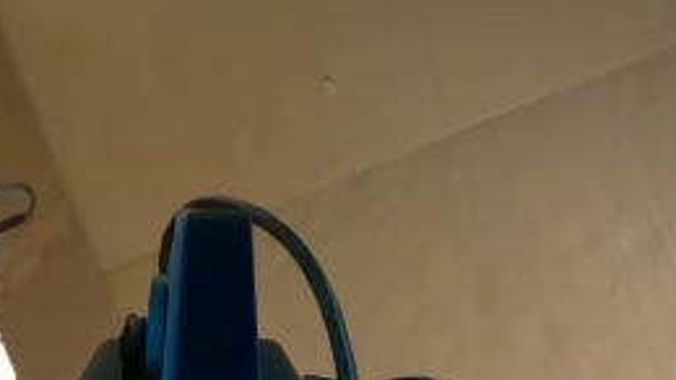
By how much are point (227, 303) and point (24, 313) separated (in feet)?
2.603

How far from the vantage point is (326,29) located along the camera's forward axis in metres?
1.007

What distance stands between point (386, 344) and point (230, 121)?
328 mm

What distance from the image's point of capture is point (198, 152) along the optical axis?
3.408ft

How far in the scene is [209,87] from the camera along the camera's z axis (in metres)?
1.024

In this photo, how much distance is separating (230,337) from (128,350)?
1.6 centimetres

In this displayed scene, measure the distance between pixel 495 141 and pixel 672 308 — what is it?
0.269 m

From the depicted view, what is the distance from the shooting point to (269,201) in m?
1.047

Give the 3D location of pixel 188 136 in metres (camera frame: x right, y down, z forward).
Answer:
(-0.186, -0.066, 1.035)

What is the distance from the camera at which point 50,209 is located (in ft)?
3.200

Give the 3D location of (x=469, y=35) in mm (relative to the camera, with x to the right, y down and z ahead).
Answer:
(148, -180, 1001)

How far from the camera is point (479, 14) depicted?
3.268 ft

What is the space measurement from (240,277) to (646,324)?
1039mm

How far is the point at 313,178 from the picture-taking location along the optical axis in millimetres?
1040

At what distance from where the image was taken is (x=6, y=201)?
856mm

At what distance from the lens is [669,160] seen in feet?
3.336

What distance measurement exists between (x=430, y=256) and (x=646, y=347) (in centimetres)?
25.8

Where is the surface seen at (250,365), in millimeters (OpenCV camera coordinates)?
(-8, 15, 76)
